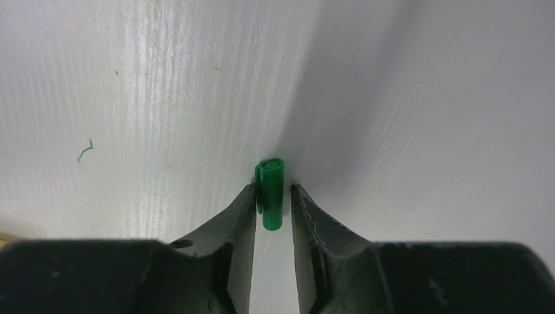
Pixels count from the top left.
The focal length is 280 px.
Q: How far away does the green-ended pen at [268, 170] sit from the point where this was shot?
A: approximately 13.6 cm
Q: How far left or right of the fingertips is the green-ended pen?
A: left by 0.2 cm
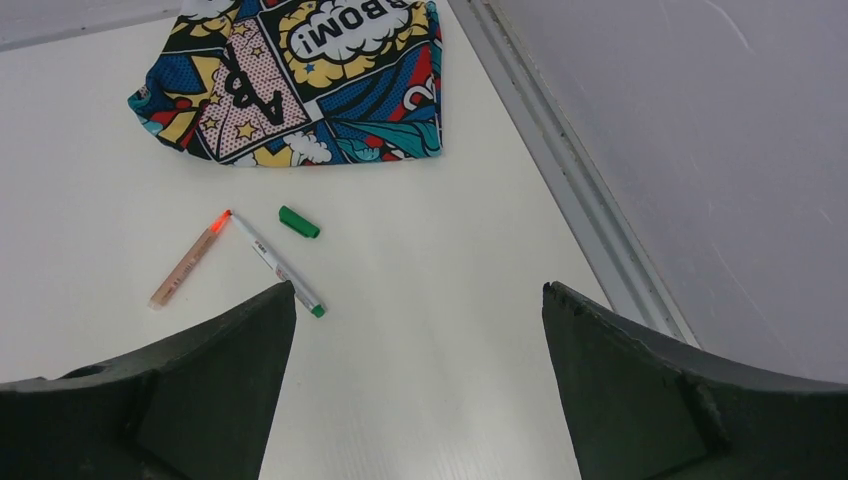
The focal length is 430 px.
Q: How far away does the stubby green cap at [292, 220] sit from the point where this was shot?
A: approximately 39.5 cm
Q: How far left or right of the fingertips is the green-ended pen?
A: left by 12.2 cm
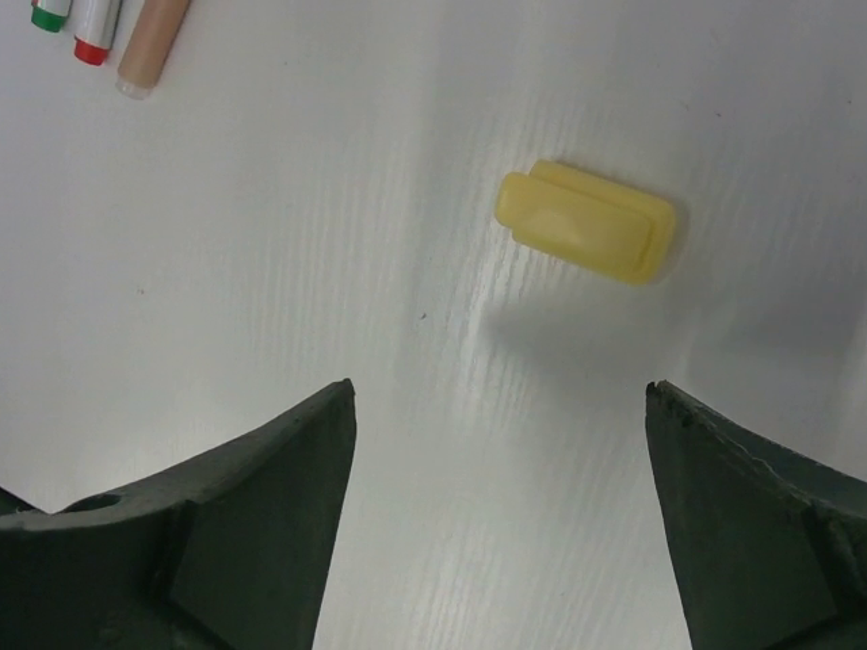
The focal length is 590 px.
Q: How far away does the red cap sit from the point where this was shot?
A: approximately 21.2 cm
Q: How far left or right of the fingertips is the red cap?
A: left by 15.1 cm
